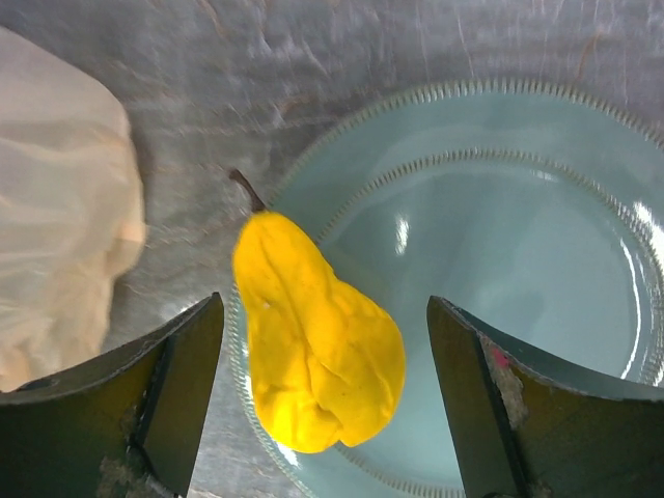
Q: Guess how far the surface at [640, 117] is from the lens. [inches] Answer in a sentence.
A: The distance between the lens and the surface at [640, 117] is 6.8 inches.
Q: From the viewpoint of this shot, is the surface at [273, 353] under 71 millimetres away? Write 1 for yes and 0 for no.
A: 0
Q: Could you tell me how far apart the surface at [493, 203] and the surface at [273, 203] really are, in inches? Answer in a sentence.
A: The 3D distance between the surface at [493, 203] and the surface at [273, 203] comes to 3.8 inches.
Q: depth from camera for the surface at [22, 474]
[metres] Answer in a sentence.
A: The surface at [22, 474] has a depth from the camera of 0.056 metres.
